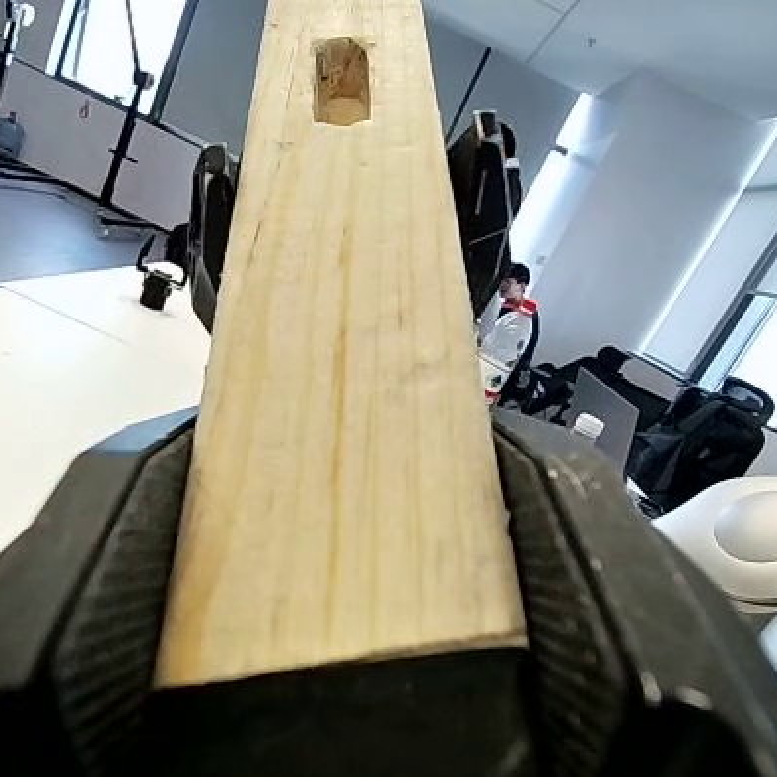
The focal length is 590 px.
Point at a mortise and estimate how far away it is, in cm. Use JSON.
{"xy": [342, 81], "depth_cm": 13.7}
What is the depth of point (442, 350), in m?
0.089
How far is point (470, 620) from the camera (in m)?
0.067
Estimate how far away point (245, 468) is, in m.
0.080
